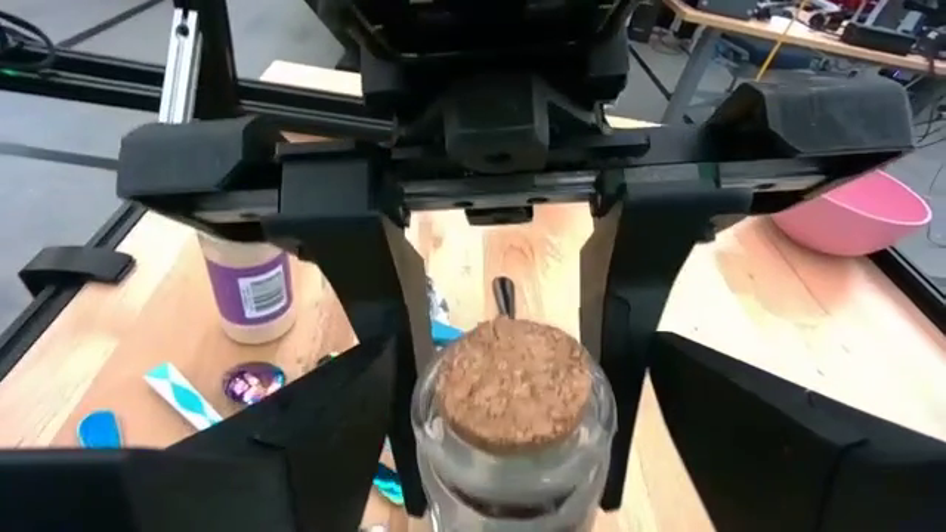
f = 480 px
Question: Give the straight-line distance between the purple-labelled jar at 247,266 and the tool tip. (in m) Tell me briefly.
Answer: Right now, the purple-labelled jar at 247,266 is 0.210 m from the gripper tips.

